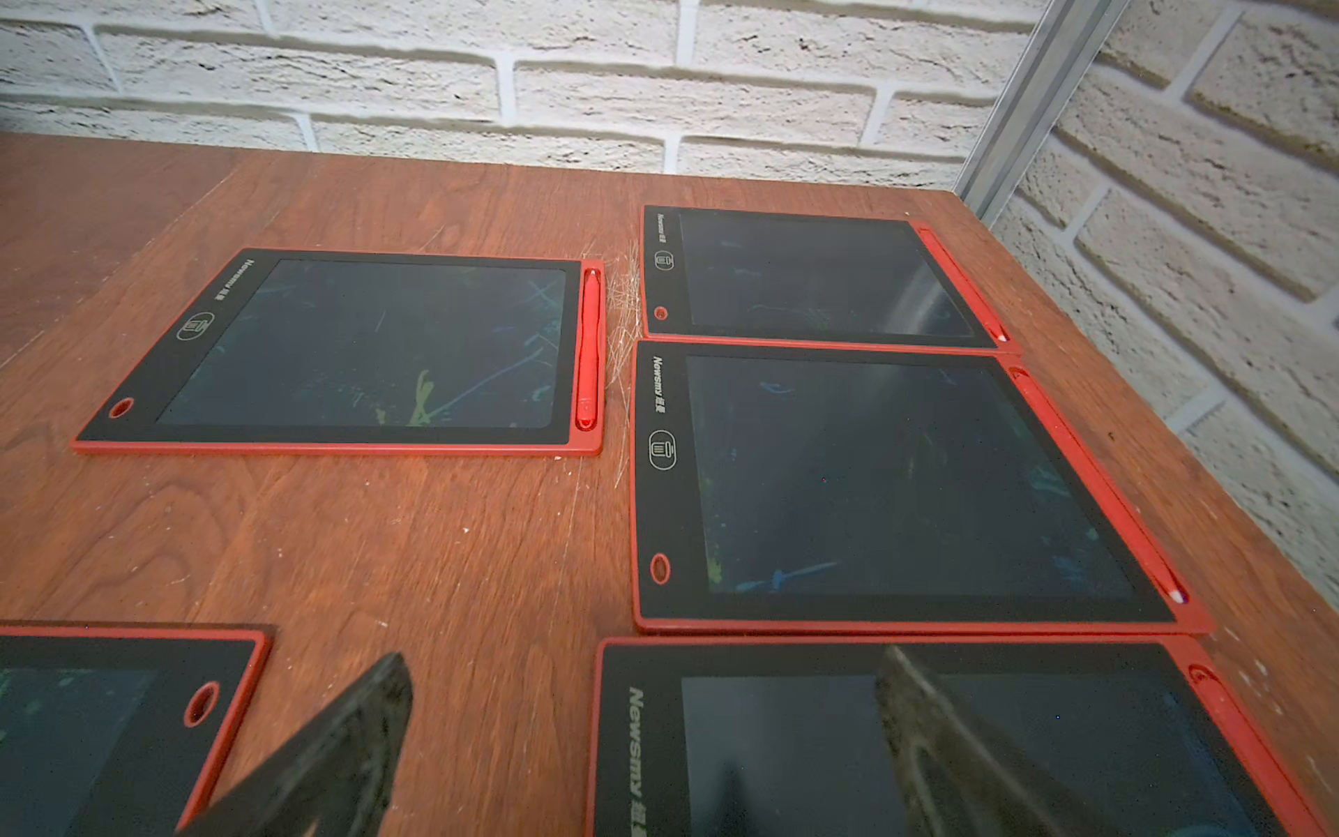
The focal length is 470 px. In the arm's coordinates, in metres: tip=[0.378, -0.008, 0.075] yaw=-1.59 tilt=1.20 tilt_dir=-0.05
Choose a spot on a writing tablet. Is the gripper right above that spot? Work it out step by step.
Writing tablet: at (123, 704)
Going straight down, the gripper lands at: (635, 740)
Error right in the picture: about -0.149 m
Error up in the picture: about 0.005 m
Picture right, in the arm's axes = (cos(yaw), sin(yaw)) = (cos(-1.59), sin(-1.59)) = (-0.019, -1.000)
Picture up, in the arm's axes = (-sin(yaw), cos(yaw)) = (1.000, -0.019)
Move = error right * picture right + error up * picture up = -0.149 * (-0.019, -1.000) + 0.005 * (1.000, -0.019) = (0.008, 0.149) m
Target = tip + move = (0.378, -0.008) + (0.008, 0.149) = (0.386, 0.141) m
Length of the move = sqrt(0.008^2 + 0.149^2) = 0.149 m
Lined up (within 0.02 m)? 0.149 >= 0.02, so no
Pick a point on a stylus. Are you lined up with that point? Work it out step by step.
Stylus: at (588, 361)
Going straight down, the gripper lands at: (635, 740)
Error right in the picture: about -0.028 m
Error up in the picture: about 0.149 m
Picture right, in the arm's axes = (cos(yaw), sin(yaw)) = (cos(-1.59), sin(-1.59)) = (-0.019, -1.000)
Picture up, in the arm's axes = (-sin(yaw), cos(yaw)) = (1.000, -0.019)
Move = error right * picture right + error up * picture up = -0.028 * (-0.019, -1.000) + 0.149 * (1.000, -0.019) = (0.150, 0.025) m
Target = tip + move = (0.378, -0.008) + (0.150, 0.025) = (0.528, 0.017) m
Length of the move = sqrt(0.150^2 + 0.025^2) = 0.152 m
Lined up (within 0.02 m)? 0.152 >= 0.02, so no
